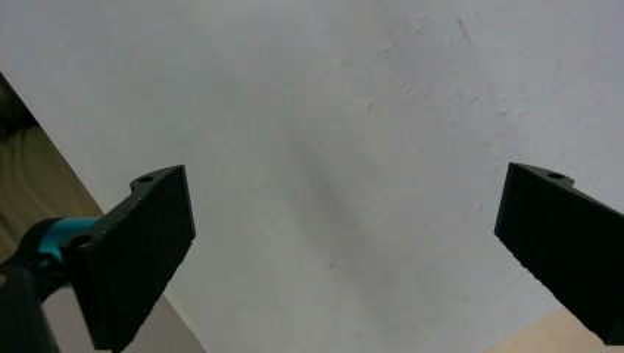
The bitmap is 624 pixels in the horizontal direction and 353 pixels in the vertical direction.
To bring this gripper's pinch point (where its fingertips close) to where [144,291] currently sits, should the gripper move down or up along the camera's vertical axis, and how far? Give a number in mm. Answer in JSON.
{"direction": "down", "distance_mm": 20}

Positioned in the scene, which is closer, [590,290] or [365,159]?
[590,290]

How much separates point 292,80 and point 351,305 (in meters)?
0.141

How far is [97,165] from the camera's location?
0.188 m

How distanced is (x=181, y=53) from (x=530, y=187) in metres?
0.180

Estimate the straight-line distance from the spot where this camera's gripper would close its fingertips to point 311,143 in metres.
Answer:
0.080

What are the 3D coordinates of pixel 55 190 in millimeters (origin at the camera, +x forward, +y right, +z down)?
(297, -240, 14)

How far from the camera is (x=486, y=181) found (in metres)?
0.191

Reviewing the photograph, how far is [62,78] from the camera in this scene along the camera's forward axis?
0.183 metres

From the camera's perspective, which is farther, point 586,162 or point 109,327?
point 586,162

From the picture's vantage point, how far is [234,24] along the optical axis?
0.180 m

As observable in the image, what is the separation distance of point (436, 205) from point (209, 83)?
5.97 inches

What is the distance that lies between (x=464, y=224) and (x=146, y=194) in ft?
0.585

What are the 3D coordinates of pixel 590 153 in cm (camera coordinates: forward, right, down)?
(19.0, 16.7, -1.3)

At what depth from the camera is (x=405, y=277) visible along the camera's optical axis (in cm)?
19.6

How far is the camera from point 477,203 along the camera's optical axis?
192 mm

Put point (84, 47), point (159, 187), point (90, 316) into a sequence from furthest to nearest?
point (84, 47) > point (159, 187) > point (90, 316)

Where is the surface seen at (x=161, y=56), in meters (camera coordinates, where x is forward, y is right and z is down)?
(0.182, -0.086, -0.068)

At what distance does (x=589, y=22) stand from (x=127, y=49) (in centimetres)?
26.4

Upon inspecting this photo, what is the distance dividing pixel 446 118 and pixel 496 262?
9.4 centimetres

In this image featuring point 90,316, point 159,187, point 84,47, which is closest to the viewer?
point 90,316

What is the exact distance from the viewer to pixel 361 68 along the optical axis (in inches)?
7.23

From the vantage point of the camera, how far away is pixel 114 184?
18.9cm

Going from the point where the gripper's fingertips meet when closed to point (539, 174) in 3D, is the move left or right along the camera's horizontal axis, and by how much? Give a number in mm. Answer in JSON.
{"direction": "right", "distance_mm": 52}

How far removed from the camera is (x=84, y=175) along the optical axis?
189 mm

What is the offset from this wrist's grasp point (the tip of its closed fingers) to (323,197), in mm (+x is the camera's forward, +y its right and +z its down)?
(79, -2, 6)

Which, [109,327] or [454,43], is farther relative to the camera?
[454,43]
